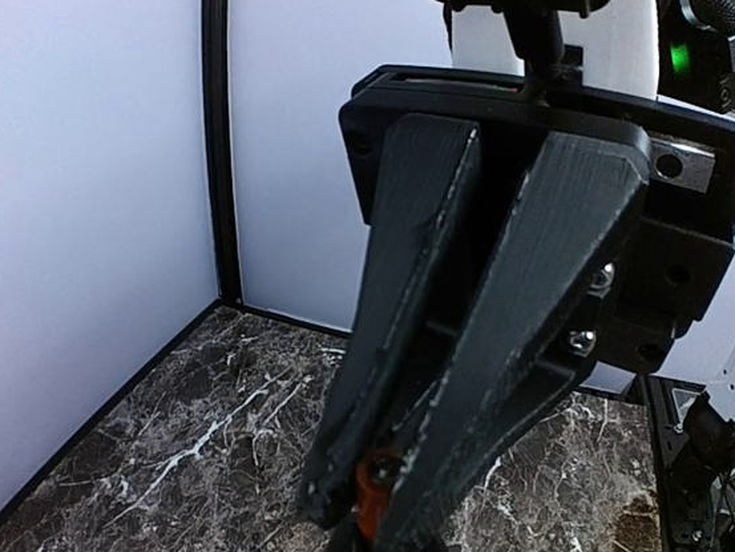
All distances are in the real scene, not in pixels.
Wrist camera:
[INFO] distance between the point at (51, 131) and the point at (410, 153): 50.2 cm.
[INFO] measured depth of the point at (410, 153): 8.8 cm.
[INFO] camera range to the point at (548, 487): 46.3 cm.
